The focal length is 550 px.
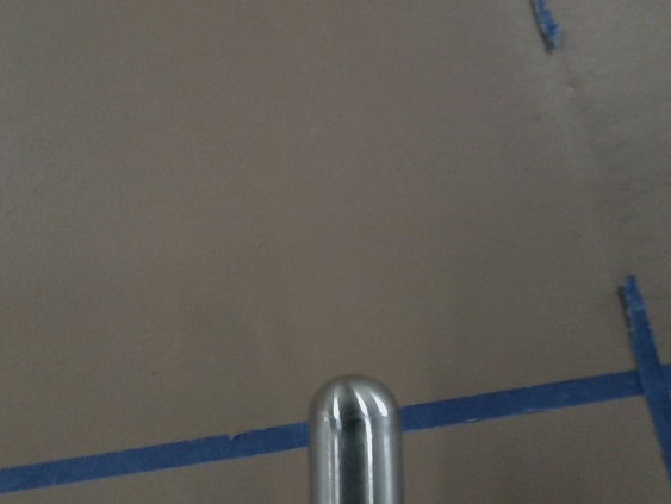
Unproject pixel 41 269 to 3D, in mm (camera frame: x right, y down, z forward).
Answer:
(-132, 8, 244)

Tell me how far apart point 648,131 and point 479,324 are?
111 millimetres

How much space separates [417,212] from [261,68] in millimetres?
101

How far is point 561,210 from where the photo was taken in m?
0.236

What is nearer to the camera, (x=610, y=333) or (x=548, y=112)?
(x=610, y=333)

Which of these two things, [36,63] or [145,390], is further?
[36,63]

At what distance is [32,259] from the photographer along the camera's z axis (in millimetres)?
245

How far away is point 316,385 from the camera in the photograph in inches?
8.82

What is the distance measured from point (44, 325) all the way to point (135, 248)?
0.051 meters

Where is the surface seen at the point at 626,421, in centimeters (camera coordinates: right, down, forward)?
(11.2, 6.5, 21.4)

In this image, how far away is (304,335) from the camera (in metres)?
0.230

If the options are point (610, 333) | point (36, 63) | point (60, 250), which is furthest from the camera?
point (36, 63)

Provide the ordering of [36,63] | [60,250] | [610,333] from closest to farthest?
[610,333] < [60,250] < [36,63]

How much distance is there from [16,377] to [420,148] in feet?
0.661

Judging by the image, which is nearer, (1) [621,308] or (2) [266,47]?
(1) [621,308]

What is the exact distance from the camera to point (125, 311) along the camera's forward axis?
0.777ft

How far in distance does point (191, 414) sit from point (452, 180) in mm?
148

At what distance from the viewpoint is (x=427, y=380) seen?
222 mm

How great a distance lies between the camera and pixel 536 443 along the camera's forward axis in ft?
0.702

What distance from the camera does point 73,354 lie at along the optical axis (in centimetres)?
23.4

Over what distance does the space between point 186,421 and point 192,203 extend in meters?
0.094

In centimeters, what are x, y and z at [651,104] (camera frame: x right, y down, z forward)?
(13.6, -6.4, 24.5)

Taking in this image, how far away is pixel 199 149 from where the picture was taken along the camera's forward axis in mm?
253
